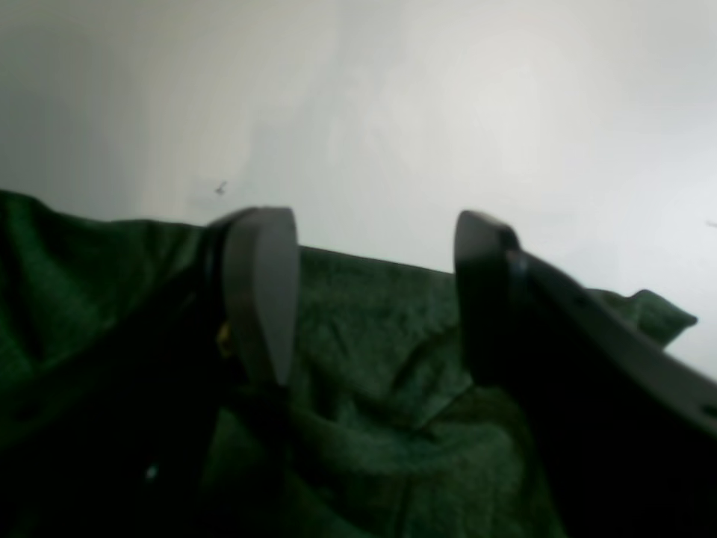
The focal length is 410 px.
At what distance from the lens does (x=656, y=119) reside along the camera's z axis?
0.617ft

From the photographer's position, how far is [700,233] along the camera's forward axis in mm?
174

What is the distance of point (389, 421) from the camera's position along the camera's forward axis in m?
0.17

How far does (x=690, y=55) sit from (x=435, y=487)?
23.6 centimetres

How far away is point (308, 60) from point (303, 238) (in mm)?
100

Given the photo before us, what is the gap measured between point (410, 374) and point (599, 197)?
0.12 meters

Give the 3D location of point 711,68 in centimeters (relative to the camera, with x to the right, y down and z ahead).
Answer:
(17.3, -9.8, 19.1)

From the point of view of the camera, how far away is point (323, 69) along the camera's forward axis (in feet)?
0.72

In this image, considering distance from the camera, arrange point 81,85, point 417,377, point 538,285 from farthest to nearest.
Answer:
point 81,85 → point 417,377 → point 538,285

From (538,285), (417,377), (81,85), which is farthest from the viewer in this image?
(81,85)

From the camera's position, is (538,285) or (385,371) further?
(385,371)

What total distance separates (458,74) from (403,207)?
7.7cm

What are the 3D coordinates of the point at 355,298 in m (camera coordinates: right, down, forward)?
(-0.001, 0.013, 0.183)

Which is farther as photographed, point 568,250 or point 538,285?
point 568,250

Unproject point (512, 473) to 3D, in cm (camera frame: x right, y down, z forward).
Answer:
(6.0, 8.0, 15.7)

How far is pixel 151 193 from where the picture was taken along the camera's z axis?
0.22m

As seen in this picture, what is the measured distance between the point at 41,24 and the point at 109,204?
0.431 ft

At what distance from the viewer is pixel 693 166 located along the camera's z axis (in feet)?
0.59

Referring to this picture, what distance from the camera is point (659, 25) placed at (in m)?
0.20

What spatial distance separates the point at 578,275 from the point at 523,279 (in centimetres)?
11.6

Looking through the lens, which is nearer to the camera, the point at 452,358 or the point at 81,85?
the point at 452,358

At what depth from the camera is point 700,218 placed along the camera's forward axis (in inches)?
6.90

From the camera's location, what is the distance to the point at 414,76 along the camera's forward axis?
21.0cm
